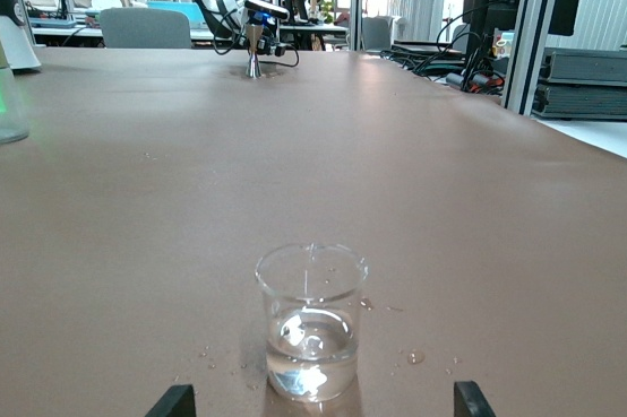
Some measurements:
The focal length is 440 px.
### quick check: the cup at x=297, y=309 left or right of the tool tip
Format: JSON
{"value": "left"}

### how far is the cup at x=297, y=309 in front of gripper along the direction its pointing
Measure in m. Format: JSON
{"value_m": 0.067}

